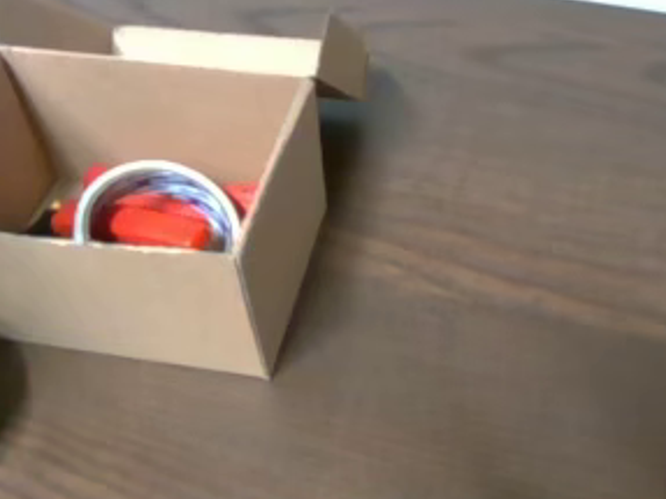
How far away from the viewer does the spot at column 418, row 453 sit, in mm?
367 millimetres.

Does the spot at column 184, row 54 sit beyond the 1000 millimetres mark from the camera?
Nope.

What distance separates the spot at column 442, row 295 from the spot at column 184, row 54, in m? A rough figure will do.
0.26 metres.

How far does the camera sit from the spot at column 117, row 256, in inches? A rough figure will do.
13 inches.

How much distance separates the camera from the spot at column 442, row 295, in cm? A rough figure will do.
43 centimetres.

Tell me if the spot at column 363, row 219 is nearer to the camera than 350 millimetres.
Nope.

